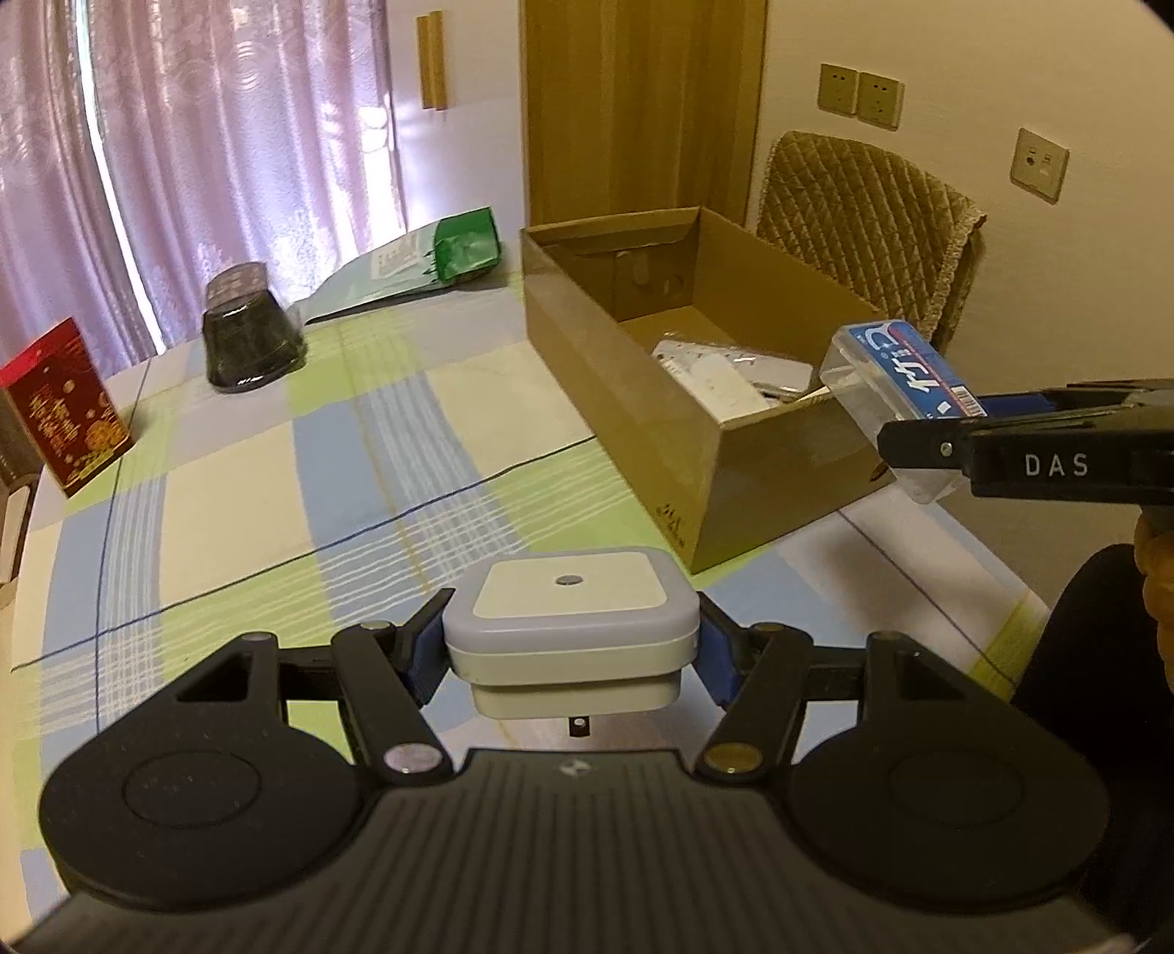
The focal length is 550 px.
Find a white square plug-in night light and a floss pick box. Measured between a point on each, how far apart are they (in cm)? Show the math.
White square plug-in night light: at (571, 624), depth: about 11.4 cm
Floss pick box: at (899, 397), depth: about 19.5 cm
Gap across the image: about 14.8 cm
Depth gap = 19.5 - 11.4 = 8.1 cm
Total distance = sqrt(gap across the image^2 + depth gap^2) = sqrt(14.8^2 + 8.1^2) = 16.9 cm
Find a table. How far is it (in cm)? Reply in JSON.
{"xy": [294, 478], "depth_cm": 43.1}
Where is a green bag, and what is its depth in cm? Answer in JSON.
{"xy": [434, 254], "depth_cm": 63.6}
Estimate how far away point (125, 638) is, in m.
0.30
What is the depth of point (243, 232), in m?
1.21
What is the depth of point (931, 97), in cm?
56.3
